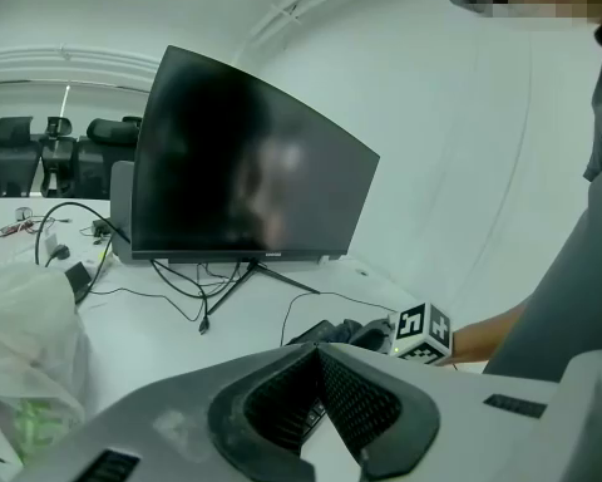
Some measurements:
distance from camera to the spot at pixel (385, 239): 93.6 centimeters
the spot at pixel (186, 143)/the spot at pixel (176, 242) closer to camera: the spot at pixel (186, 143)
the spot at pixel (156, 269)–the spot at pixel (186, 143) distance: 24.9 centimeters
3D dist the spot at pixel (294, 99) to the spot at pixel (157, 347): 53.8 centimeters
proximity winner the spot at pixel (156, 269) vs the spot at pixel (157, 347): the spot at pixel (157, 347)
